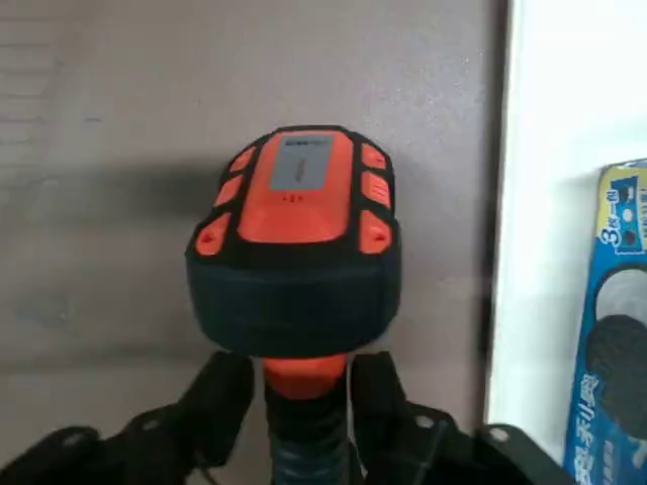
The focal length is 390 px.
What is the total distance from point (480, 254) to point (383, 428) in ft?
0.384

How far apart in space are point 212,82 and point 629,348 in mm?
220

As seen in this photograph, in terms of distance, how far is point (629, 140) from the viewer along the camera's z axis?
0.176 meters

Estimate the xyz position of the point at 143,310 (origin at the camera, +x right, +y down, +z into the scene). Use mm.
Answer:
(-99, 35, 211)

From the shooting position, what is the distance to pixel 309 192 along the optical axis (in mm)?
107

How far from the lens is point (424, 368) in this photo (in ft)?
0.683

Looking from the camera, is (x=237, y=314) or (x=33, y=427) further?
(x=33, y=427)

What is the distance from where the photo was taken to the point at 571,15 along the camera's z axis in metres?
0.166

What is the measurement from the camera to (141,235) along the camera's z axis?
0.660 feet

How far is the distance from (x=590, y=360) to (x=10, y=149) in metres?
0.307

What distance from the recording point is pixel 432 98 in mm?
177

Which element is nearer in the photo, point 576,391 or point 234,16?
point 234,16

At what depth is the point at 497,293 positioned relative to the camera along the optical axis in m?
0.189

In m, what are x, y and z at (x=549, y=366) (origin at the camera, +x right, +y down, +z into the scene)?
(0.117, 0.063, 0.203)

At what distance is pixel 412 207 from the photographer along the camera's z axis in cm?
18.9

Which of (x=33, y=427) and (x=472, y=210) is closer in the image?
(x=472, y=210)

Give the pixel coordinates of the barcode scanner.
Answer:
(303,243)
